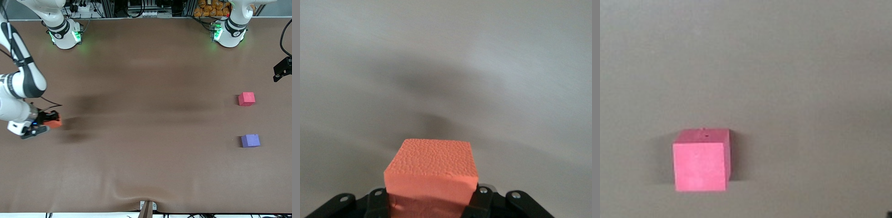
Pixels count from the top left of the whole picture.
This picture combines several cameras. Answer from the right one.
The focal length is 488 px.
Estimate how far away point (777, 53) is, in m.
0.61
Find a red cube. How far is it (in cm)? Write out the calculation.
Location: (702, 162)
Edges: (701, 128), (701, 191)
Size in pixels = 191 − 128 = 63 px
Real size ≈ 7.7 cm
Depth = focal length × real size / size in pixels = 488 × 7.7 / 63 = 59.6 cm
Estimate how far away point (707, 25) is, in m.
0.61
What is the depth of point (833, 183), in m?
0.63
